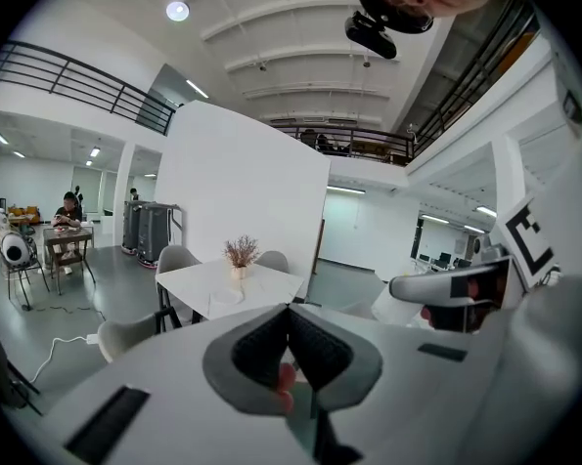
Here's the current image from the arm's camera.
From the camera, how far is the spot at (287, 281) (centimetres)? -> 97 centimeters
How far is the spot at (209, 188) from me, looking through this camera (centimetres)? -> 228 centimeters
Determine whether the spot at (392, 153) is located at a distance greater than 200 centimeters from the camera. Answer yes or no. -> yes
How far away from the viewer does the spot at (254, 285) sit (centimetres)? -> 82 centimeters
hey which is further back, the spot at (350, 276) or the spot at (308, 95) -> the spot at (308, 95)
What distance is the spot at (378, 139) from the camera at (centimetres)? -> 300 centimeters
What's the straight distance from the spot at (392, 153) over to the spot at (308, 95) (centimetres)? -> 390 centimeters
